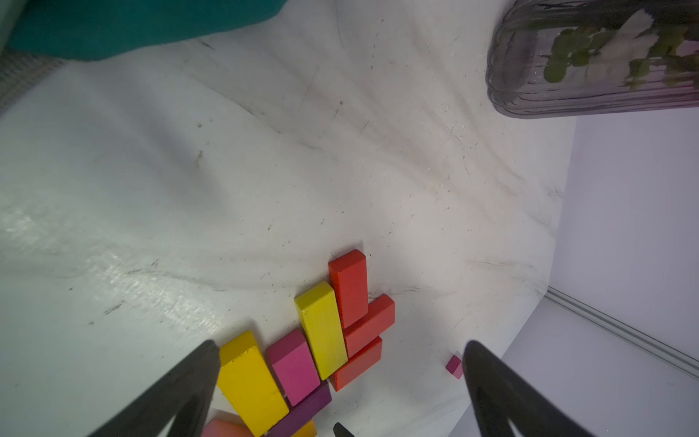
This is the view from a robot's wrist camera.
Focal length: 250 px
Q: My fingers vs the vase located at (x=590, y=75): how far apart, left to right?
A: 179 millimeters right to line up with the vase located at (x=590, y=75).
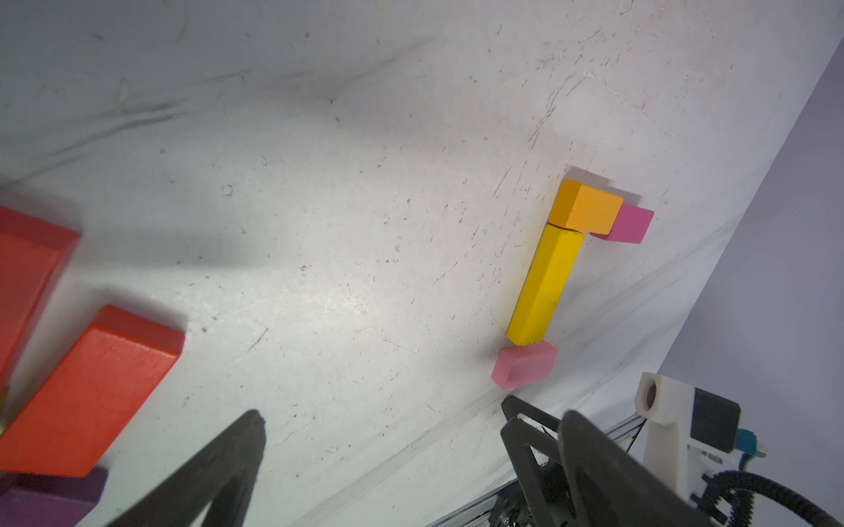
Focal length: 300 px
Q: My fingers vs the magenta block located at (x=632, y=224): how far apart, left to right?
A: 182 millimeters right to line up with the magenta block located at (x=632, y=224).
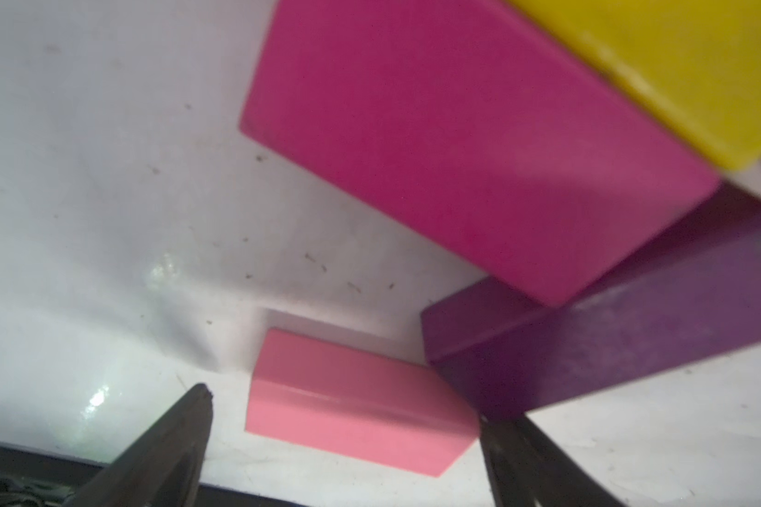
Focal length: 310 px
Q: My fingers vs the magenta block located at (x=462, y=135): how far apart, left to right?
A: 15 millimeters right to line up with the magenta block located at (x=462, y=135).
